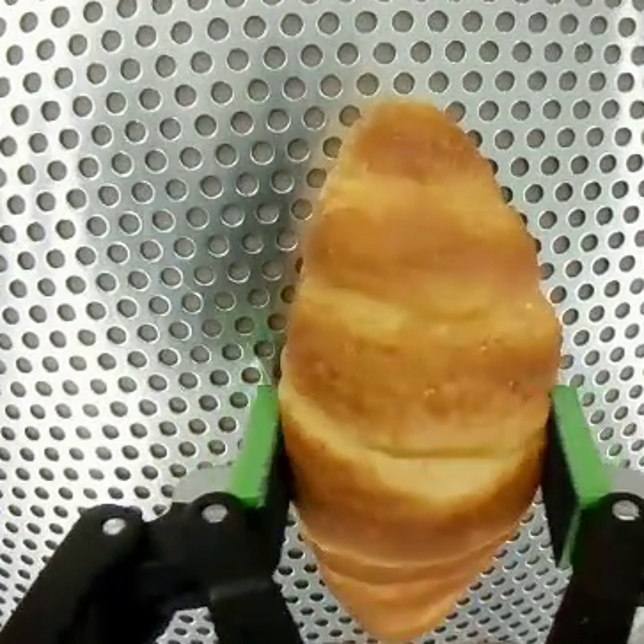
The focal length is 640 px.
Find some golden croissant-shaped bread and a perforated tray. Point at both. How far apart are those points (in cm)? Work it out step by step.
Golden croissant-shaped bread: pixel (423, 352), depth ≈ 11.0 cm
Perforated tray: pixel (126, 20), depth ≈ 12.5 cm
Offset in the image plane ≈ 9.3 cm
Depth offset = 12.5 - 11.0 = 1.5 cm
Straight-line distance = sqrt(offset in the image plane^2 + depth offset^2) = sqrt(9.3^2 + 1.5^2) = 9.4 cm
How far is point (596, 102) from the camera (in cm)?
15.2
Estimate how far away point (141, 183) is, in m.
0.138
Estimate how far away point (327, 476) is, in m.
0.115
